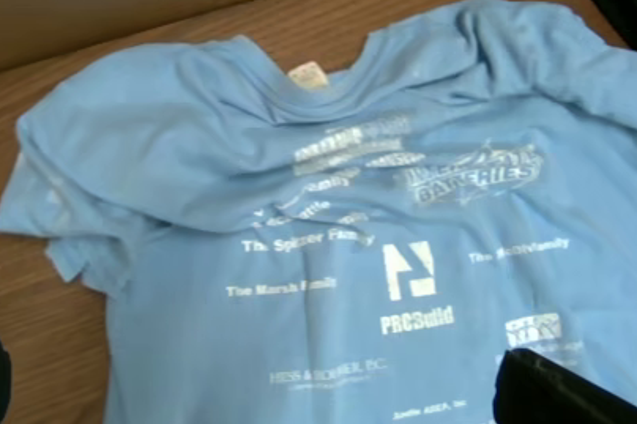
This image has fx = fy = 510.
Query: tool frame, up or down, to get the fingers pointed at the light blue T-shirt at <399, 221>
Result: Move down.
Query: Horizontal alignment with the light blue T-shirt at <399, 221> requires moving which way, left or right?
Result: Easy: right.
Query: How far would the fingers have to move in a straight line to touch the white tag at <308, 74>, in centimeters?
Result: I estimate 32.6 cm.
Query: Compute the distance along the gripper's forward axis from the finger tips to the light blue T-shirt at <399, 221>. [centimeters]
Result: Estimated 27.0 cm.
